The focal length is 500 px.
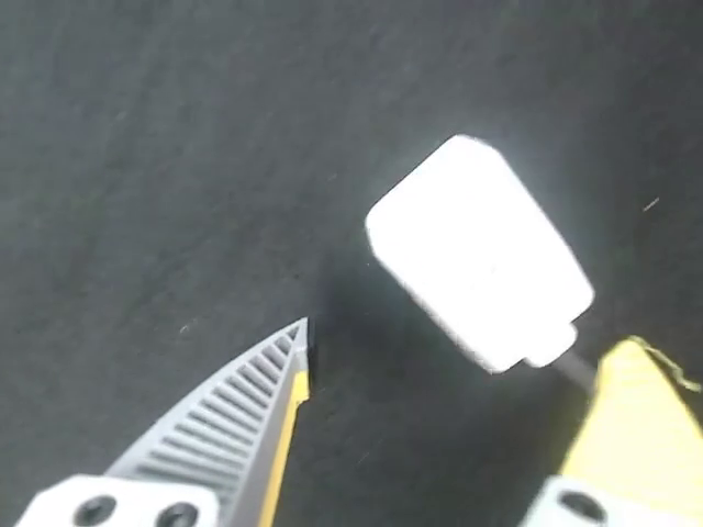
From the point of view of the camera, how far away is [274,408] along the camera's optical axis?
0.098 meters

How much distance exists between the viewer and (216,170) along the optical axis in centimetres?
11.9

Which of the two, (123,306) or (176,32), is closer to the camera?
(176,32)

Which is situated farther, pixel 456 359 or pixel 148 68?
pixel 456 359

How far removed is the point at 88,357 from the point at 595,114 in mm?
142

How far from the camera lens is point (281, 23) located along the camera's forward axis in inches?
4.28

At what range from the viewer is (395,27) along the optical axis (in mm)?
110

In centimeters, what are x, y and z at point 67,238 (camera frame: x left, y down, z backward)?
(6.6, -0.4, -12.2)

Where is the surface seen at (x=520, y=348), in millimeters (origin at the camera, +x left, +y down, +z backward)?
(-42, 21, -117)

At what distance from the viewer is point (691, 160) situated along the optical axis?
4.93 inches

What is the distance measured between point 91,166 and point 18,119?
0.018 m

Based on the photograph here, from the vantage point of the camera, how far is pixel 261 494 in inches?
3.47

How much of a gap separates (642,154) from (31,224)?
0.150m

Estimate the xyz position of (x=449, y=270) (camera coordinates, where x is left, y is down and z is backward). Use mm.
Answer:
(-24, 3, -109)

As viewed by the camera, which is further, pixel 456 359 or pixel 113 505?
pixel 456 359

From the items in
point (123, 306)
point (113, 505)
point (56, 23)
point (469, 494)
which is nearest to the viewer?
point (113, 505)

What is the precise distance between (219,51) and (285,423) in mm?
81

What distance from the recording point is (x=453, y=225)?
0.343 ft

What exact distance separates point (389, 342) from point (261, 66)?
0.077m

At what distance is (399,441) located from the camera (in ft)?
0.487

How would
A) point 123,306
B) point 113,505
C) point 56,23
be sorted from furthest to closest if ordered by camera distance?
point 123,306, point 56,23, point 113,505

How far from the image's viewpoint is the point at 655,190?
127 mm

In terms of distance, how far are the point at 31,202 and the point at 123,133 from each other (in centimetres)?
2.9
